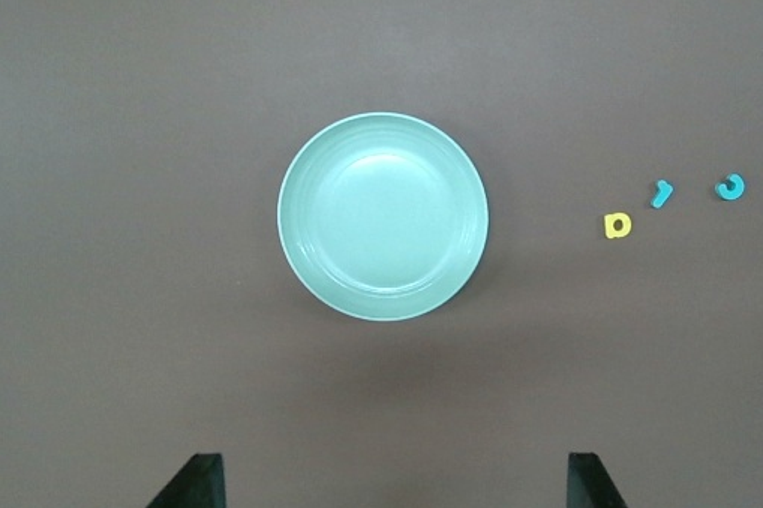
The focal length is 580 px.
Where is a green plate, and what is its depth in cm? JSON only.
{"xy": [382, 216], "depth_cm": 56.4}
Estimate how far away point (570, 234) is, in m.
0.575
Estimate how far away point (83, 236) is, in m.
0.574
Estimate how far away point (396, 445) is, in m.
0.612
